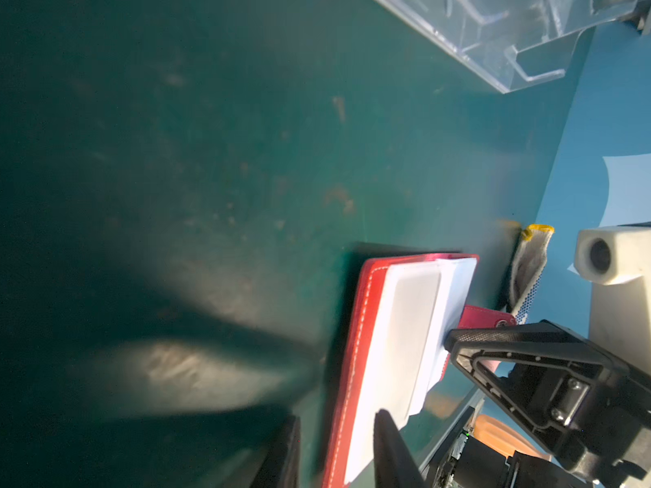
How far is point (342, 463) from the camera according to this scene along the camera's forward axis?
108 millimetres

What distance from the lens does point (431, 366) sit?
17.6 centimetres

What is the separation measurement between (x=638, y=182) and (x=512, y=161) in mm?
438

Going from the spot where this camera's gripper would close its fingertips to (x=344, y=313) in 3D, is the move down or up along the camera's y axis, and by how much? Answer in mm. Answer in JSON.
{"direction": "up", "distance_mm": 30}

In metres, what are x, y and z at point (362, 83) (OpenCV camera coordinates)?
(0.011, -0.043, 0.080)

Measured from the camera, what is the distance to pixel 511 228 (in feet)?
1.09

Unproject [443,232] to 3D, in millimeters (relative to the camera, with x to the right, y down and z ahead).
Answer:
(70, -6, 159)

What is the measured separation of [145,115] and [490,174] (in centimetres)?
22.2

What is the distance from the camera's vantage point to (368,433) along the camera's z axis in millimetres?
120

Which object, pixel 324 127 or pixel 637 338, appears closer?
pixel 324 127

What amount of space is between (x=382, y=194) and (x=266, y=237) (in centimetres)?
5.2

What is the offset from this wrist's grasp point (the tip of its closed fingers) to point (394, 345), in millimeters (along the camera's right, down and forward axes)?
(28, -11, 30)

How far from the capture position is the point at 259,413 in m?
0.08

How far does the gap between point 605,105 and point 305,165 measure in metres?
0.70

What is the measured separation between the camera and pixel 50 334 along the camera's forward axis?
0.04 metres

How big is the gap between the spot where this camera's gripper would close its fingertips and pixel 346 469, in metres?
0.04

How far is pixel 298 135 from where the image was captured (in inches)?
2.70

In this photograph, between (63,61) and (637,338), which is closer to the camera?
(63,61)

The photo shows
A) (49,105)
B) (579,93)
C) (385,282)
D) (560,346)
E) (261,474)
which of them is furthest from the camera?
(579,93)

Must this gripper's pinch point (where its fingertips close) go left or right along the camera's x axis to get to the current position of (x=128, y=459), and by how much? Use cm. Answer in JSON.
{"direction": "left", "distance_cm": 4.4}

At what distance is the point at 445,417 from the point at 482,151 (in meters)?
0.29

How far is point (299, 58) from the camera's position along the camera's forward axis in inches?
2.52

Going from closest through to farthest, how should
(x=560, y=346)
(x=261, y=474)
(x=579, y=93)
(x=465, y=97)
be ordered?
(x=261, y=474)
(x=465, y=97)
(x=560, y=346)
(x=579, y=93)

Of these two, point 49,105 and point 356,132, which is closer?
point 49,105

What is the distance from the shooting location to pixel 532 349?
0.16 metres

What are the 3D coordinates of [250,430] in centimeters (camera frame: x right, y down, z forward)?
(-2.2, 5.2, 8.0)

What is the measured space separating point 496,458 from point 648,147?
551mm
